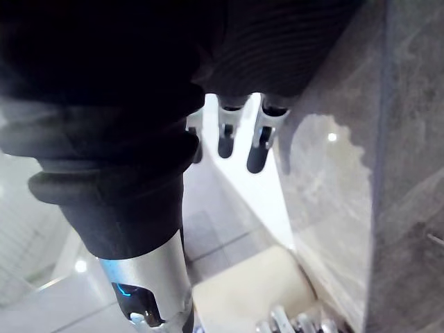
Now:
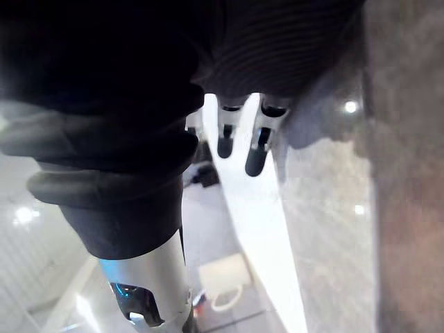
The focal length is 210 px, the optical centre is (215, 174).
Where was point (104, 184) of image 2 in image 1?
on the gripper
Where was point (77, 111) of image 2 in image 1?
on the gripper
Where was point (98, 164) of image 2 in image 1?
on the gripper
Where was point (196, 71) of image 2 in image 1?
on the gripper
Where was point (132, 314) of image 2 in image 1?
on the gripper
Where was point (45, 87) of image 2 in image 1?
on the gripper
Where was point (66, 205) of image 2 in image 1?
on the gripper
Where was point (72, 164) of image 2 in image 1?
on the gripper
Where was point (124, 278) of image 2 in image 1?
on the gripper
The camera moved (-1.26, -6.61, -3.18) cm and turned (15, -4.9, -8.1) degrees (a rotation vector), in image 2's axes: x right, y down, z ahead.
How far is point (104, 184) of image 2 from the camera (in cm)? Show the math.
In image 1: it moves with the camera, so can't triangulate
Depth by eye ≈ 5.0 cm
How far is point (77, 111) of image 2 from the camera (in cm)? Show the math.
In image 1: it moves with the camera, so can't triangulate
Depth by eye ≈ 4.2 cm
